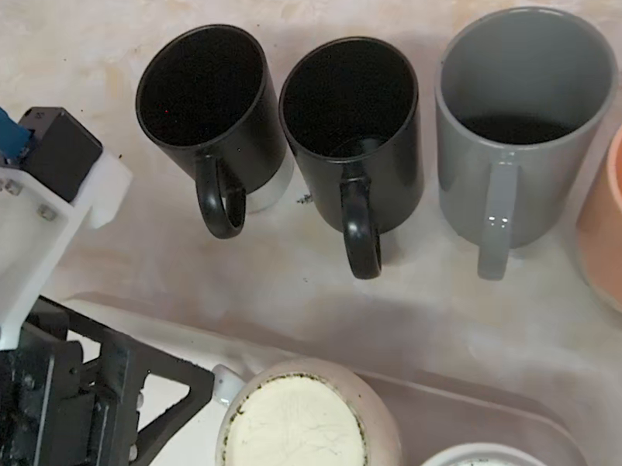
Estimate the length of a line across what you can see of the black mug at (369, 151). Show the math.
Physical size ≈ 11.9 cm
Opposite edges: (324, 44), (400, 225)
Size in pixels = sqrt((400 - 324)^2 + (225 - 44)^2) = 196 px
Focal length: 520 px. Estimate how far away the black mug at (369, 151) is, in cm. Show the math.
Distance from the camera = focal length * physical size / size in pixels = 520 * 11.9 / 196 = 31.6 cm
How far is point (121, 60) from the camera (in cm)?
50.3
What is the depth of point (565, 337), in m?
0.30
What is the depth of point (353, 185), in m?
0.29
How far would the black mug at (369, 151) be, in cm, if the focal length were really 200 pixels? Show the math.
Distance from the camera = focal length * physical size / size in pixels = 200 * 11.9 / 196 = 12.1 cm
